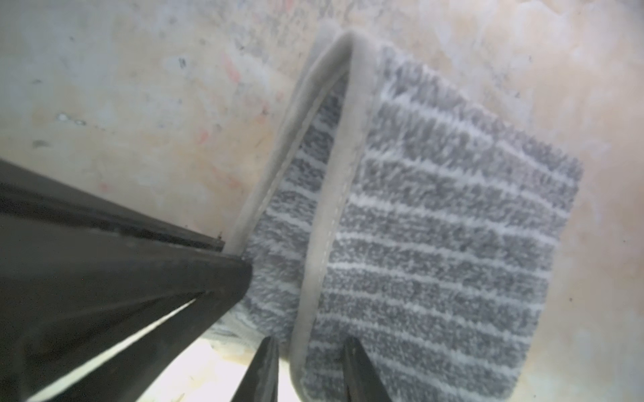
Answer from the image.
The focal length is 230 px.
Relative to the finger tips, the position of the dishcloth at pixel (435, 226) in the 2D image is higher.
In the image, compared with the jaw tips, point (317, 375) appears lower.
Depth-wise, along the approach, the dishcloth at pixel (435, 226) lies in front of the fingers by 0.8 cm.
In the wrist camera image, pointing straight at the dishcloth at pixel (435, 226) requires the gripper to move up.
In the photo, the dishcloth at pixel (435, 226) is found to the right of the gripper.
